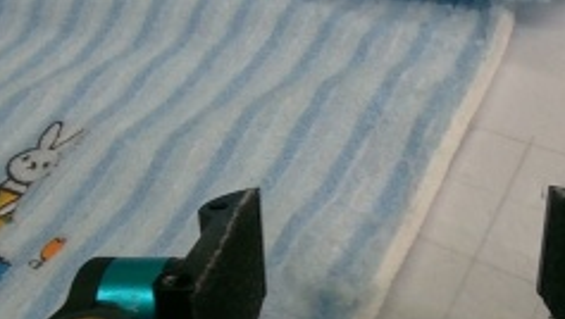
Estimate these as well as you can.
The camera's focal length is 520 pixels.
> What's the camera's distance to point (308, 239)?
About 0.149 metres.
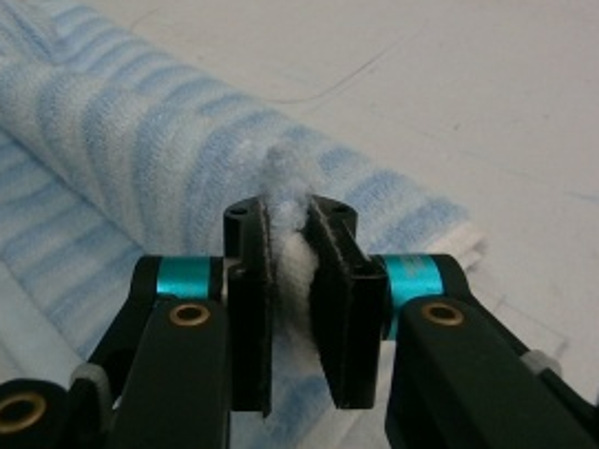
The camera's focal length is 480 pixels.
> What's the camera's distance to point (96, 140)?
About 0.152 metres.
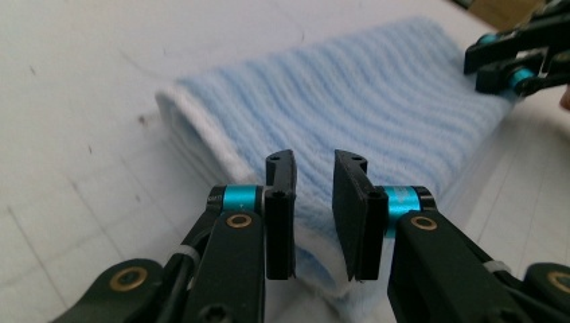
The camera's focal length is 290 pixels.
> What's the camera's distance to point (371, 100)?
About 0.197 metres.
